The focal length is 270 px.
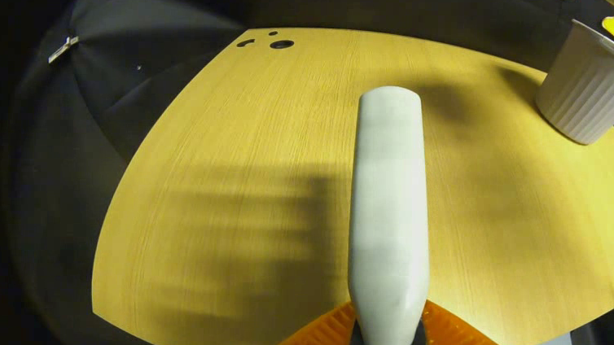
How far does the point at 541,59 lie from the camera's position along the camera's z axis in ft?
1.371

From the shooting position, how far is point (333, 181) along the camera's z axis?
277 millimetres

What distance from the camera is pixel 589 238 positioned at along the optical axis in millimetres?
188

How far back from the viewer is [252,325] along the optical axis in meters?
0.191

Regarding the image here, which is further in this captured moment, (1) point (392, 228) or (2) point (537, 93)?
(2) point (537, 93)

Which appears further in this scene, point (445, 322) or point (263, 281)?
point (263, 281)

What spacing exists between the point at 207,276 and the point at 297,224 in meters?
0.108

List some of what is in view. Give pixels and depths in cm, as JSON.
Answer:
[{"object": "small white broom", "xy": [389, 203], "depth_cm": 10.9}, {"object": "wooden table", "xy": [230, 129], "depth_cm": 33.1}, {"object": "bin", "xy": [592, 95], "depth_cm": 21.5}]

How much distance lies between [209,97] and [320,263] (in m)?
0.322

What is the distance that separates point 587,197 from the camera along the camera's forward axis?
0.227 m

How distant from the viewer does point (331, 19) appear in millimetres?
502

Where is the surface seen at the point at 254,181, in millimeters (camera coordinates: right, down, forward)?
(-58, 11, 280)

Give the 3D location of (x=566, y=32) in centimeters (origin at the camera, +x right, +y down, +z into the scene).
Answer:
(57.1, -42.3, 29.7)

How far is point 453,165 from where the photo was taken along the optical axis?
282 millimetres

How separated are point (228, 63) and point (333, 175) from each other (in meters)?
0.344

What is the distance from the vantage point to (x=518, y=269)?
7.51 inches

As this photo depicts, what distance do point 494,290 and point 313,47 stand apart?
539 mm

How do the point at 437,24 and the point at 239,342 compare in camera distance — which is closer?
the point at 239,342
